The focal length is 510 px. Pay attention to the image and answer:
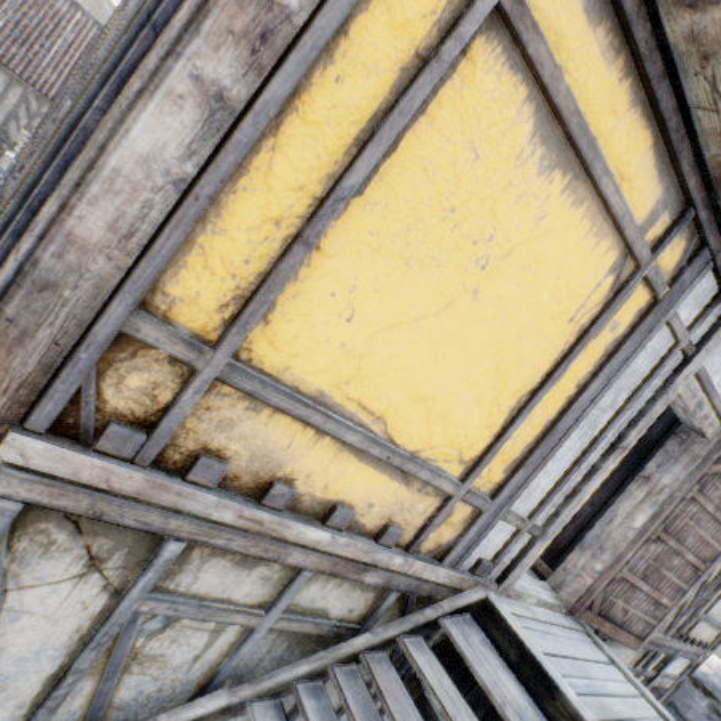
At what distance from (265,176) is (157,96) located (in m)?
0.39

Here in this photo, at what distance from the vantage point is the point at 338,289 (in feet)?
7.19

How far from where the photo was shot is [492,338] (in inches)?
106

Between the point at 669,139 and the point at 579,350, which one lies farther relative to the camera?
the point at 579,350

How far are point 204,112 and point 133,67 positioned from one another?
30cm

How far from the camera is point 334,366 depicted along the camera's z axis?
7.70 feet

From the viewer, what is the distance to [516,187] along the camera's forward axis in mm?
2345

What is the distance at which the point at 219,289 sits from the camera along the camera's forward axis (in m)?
1.99

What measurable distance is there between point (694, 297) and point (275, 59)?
308cm

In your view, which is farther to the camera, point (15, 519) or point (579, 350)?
point (579, 350)

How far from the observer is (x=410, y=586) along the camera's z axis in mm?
3240

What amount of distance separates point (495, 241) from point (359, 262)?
71 cm

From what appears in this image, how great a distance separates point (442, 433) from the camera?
2.85 m

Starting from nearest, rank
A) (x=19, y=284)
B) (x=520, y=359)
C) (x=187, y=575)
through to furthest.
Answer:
(x=19, y=284)
(x=187, y=575)
(x=520, y=359)

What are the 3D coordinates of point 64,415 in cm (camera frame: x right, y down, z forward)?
(-106, 21, 195)

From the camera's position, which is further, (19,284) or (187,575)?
(187,575)

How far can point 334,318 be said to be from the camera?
2242mm

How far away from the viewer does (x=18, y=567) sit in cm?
209

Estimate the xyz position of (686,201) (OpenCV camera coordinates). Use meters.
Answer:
(1.91, -0.92, 2.88)

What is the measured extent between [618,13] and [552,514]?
313 cm

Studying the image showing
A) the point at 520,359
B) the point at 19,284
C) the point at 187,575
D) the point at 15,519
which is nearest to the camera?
the point at 19,284

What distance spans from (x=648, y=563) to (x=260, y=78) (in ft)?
16.7

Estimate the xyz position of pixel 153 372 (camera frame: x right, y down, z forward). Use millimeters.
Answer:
(-772, 52, 2018)
